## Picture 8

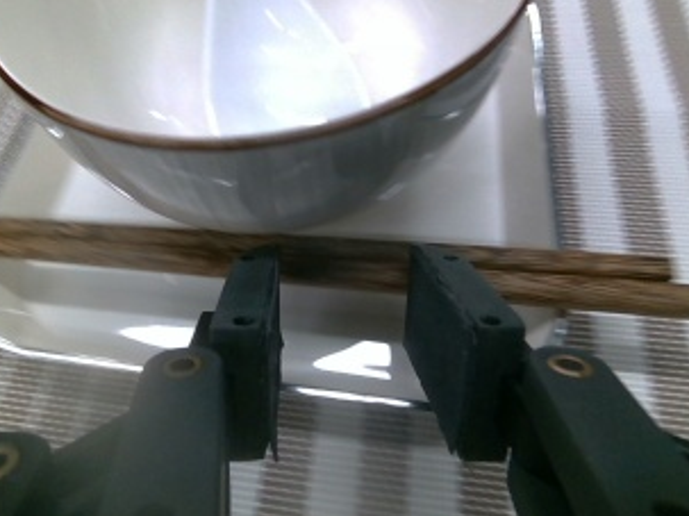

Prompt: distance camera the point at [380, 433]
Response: 120 mm

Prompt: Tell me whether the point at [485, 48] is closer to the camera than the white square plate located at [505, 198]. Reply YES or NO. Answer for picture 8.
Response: YES

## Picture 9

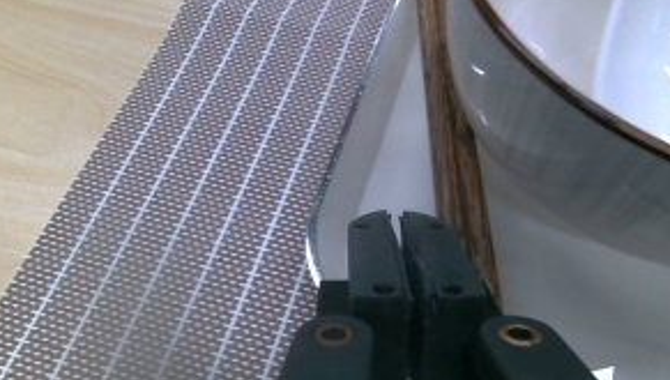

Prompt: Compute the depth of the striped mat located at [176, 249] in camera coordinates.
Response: 140 mm

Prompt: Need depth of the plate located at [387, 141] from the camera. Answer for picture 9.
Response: 152 mm

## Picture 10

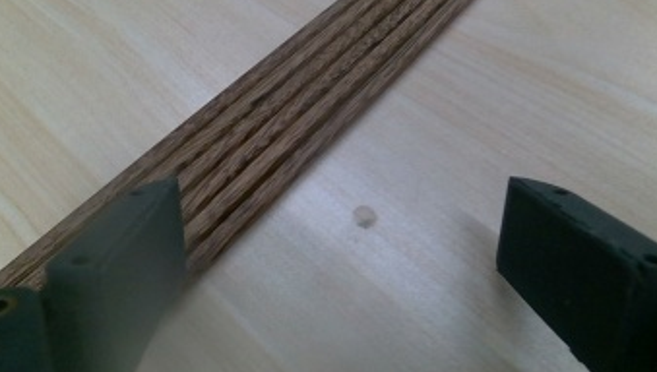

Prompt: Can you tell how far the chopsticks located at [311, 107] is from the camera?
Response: 125 mm

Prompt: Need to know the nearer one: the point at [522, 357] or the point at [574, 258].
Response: The point at [574, 258]

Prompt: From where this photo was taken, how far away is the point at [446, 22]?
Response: 141 mm

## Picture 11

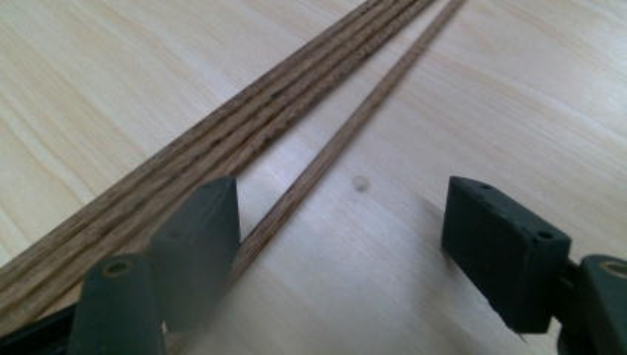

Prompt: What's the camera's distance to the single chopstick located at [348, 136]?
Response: 122 mm

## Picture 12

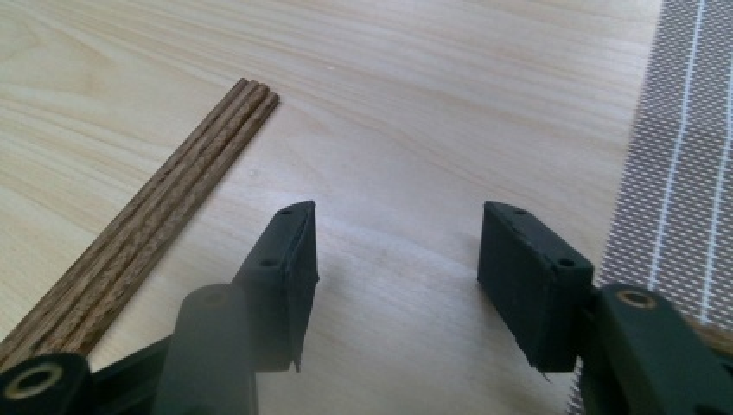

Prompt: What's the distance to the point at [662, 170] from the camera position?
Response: 117 mm

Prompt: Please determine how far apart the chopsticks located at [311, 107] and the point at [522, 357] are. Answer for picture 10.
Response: 84 mm

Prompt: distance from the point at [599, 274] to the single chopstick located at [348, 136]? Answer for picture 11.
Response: 82 mm

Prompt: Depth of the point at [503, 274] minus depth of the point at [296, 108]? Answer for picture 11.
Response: -53 mm

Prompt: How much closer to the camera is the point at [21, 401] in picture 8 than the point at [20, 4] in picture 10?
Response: 31 mm

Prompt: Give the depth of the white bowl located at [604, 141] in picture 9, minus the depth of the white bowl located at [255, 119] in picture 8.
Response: -55 mm

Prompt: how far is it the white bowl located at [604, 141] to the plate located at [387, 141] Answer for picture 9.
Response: 81 mm

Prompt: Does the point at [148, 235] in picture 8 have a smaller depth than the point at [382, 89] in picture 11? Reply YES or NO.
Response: YES

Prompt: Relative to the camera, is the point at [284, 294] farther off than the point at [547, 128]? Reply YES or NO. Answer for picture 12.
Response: NO

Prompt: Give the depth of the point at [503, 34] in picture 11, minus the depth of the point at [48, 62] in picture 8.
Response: 37 mm

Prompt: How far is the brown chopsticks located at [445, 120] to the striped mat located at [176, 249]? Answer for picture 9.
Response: 86 mm

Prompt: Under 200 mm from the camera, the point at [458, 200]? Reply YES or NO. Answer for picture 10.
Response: YES

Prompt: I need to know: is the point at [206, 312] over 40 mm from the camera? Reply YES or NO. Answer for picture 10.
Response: YES

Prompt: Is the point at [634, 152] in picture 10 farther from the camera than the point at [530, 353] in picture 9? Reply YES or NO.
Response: YES

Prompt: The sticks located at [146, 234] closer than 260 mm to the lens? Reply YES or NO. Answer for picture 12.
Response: YES

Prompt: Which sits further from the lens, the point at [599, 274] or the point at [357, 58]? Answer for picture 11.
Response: The point at [357, 58]

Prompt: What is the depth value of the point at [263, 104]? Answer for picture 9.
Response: 165 mm

